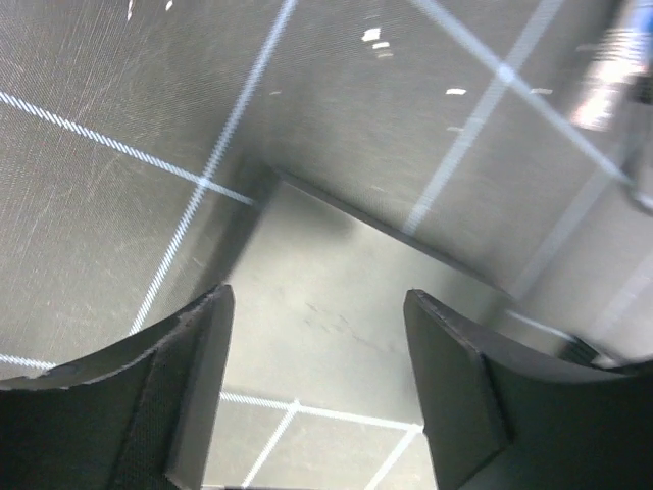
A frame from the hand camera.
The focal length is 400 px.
| the spot at pixel (x=539, y=365) camera distance (cm) | 8 |
| nearer of the spot at pixel (x=520, y=201) and the spot at pixel (x=505, y=27) | spot at pixel (x=505, y=27) |
| camera range to the spot at pixel (x=473, y=55) (cm) | 18 |
